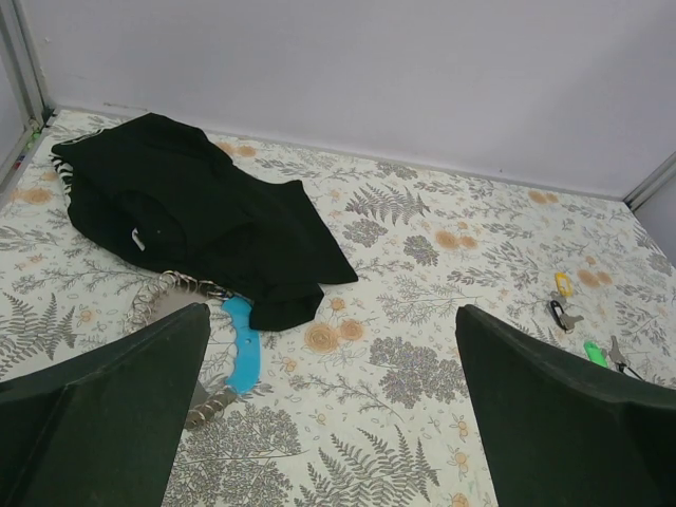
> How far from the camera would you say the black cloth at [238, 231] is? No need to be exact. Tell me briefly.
502 mm.
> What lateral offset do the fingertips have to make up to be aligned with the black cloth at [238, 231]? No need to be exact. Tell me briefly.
It comes to 120 mm to the left.
